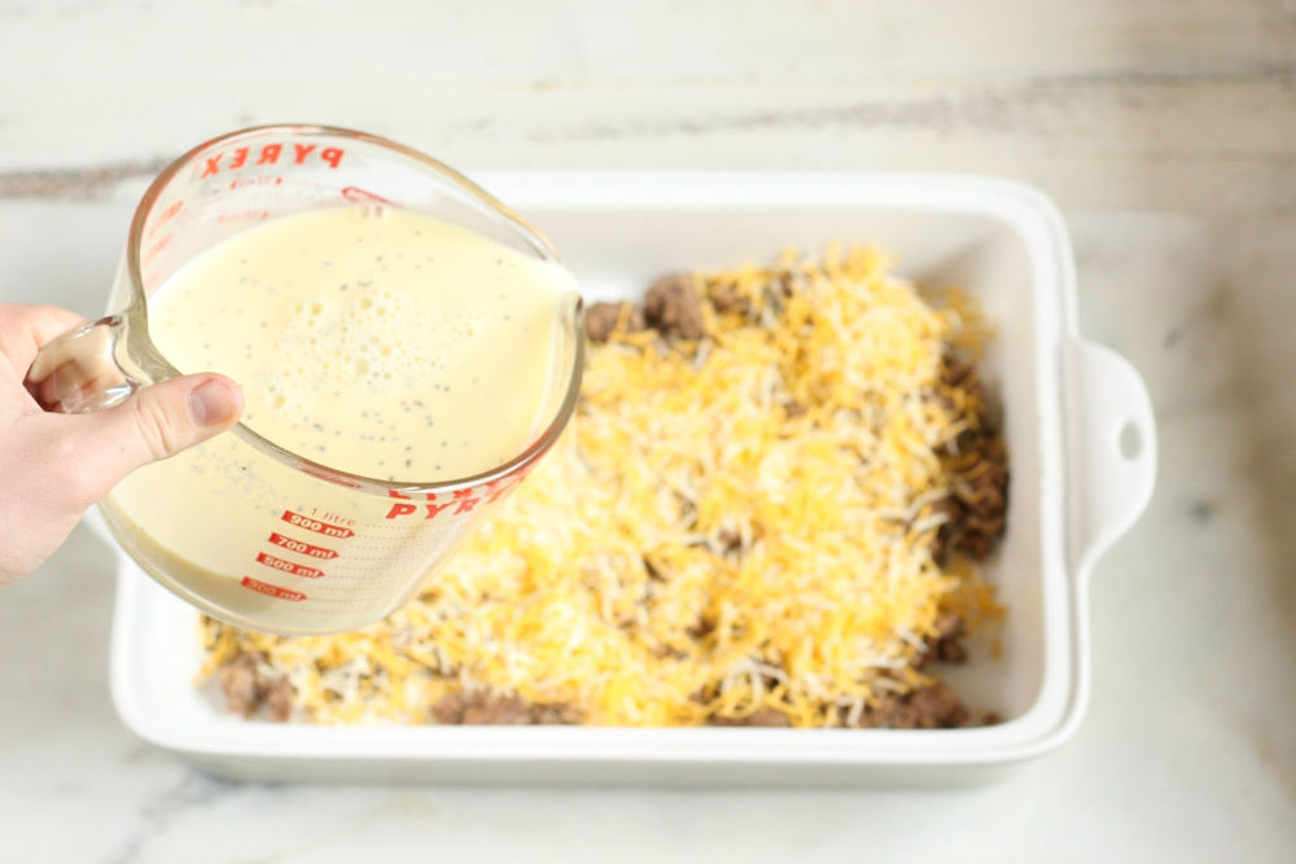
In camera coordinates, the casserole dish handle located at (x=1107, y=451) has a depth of 673 mm.
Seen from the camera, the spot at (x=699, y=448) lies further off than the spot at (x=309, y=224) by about 124 mm.
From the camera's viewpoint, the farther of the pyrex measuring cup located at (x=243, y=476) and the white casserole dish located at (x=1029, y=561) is the white casserole dish.
